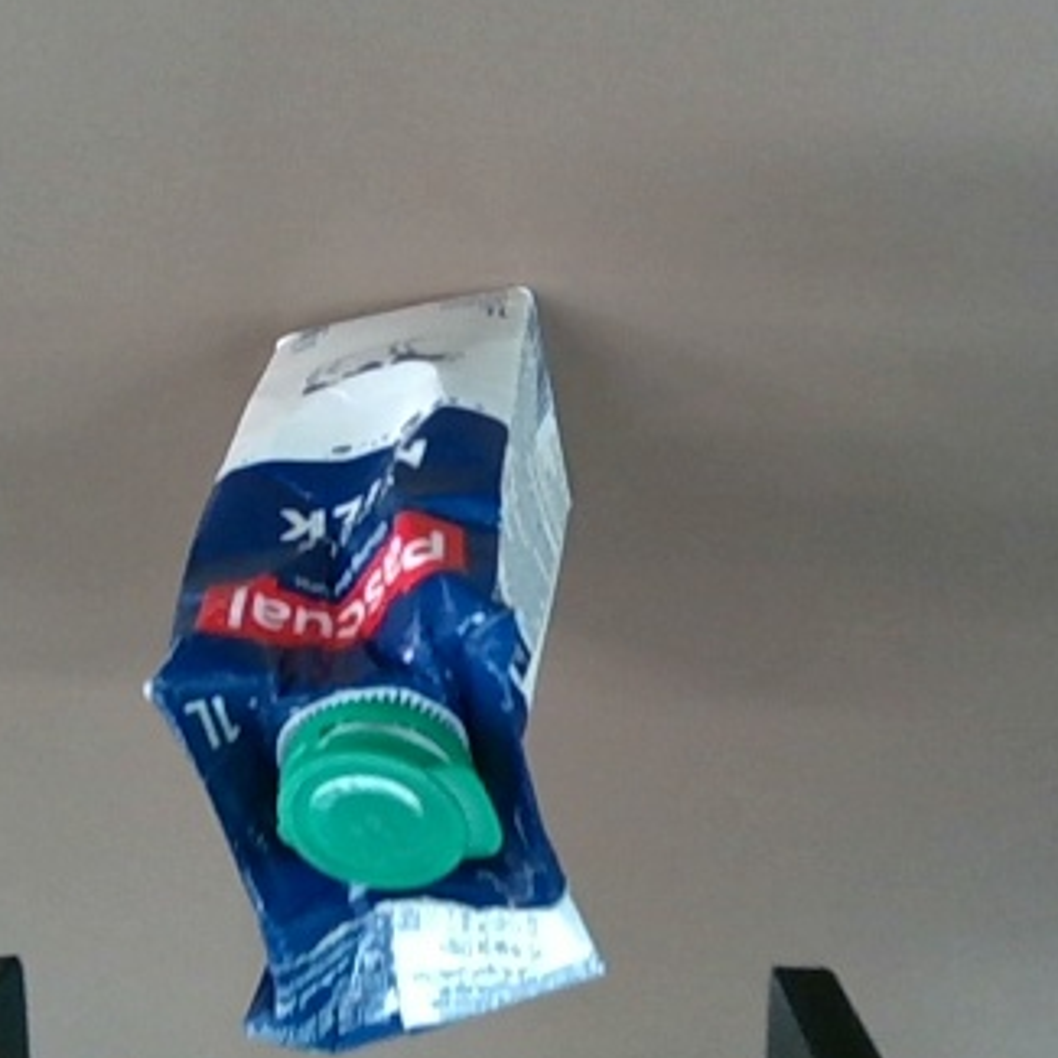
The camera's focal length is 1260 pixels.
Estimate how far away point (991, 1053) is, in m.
0.483
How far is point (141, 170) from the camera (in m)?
0.340
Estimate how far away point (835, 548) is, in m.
0.388
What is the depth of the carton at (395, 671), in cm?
19.9
